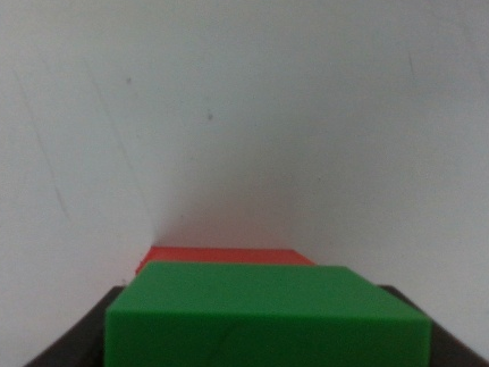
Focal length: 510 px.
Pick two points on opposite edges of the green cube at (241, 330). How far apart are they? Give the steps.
True size ~ 5.8 cm
Edge pixels: (106, 330), (430, 330)
Size in the image = 430 - 106 = 324 px
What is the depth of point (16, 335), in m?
0.17
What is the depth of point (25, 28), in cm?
16.5
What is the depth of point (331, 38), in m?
0.17
